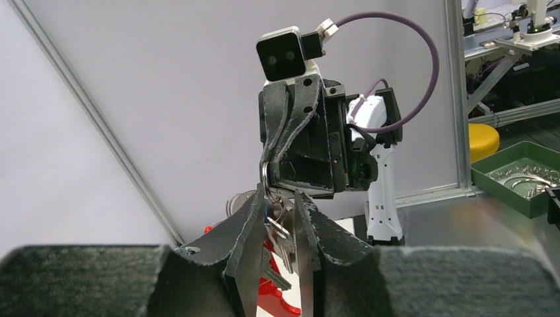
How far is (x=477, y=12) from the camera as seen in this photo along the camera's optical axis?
2.195 meters

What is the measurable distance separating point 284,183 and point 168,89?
0.760 metres

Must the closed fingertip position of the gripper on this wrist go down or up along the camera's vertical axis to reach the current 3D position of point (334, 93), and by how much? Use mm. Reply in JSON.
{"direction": "up", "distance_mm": 78}

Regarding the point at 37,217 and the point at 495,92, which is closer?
the point at 37,217

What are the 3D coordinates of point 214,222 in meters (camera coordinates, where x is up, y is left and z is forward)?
(-0.222, 0.251, 1.046)

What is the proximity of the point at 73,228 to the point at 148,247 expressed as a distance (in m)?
0.919

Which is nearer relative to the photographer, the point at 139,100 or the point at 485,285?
the point at 485,285

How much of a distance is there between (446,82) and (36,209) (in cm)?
104.0

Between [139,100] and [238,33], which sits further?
[139,100]

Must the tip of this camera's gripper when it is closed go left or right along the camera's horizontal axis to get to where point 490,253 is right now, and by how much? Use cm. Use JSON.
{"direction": "right", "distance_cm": 2.6}

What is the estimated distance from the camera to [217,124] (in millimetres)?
847

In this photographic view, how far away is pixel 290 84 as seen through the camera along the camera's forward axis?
9.83 inches

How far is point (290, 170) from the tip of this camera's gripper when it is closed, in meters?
0.036

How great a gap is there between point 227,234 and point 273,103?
161mm

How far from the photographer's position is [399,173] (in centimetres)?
84.1

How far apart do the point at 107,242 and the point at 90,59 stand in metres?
0.532

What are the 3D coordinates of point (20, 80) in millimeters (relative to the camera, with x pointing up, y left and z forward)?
(204, 661, 711)

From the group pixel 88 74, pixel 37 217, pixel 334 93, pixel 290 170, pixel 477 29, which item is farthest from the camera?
pixel 477 29

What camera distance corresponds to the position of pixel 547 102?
2062mm

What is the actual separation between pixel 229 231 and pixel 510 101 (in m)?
2.742

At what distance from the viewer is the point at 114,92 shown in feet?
2.779

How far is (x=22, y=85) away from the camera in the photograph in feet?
2.330

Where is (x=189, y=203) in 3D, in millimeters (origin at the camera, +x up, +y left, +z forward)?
(-148, 336, 1018)

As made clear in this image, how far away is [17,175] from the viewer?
660 mm

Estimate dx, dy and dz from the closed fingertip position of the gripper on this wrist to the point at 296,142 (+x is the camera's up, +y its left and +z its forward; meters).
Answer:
(0.033, -0.011, 0.063)

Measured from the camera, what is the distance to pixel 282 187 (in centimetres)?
16.8

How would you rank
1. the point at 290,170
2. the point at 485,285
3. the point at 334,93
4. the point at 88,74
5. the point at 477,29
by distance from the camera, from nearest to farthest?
1. the point at 485,285
2. the point at 290,170
3. the point at 334,93
4. the point at 88,74
5. the point at 477,29
